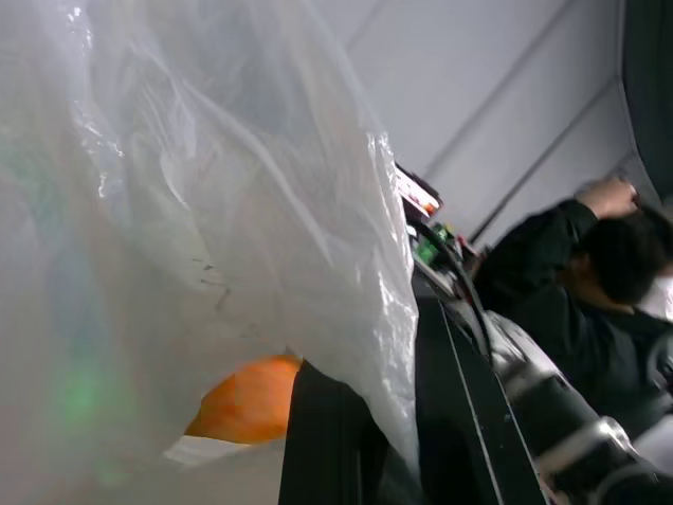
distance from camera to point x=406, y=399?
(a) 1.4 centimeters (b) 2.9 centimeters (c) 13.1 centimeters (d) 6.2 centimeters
d

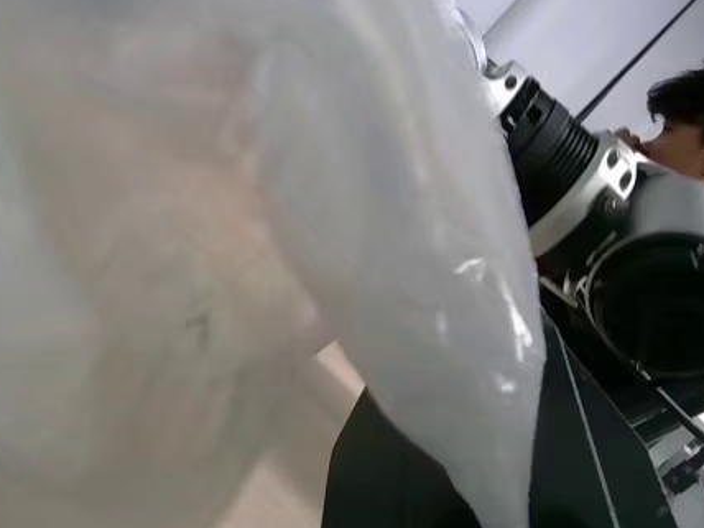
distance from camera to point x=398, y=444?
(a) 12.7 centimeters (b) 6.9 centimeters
b

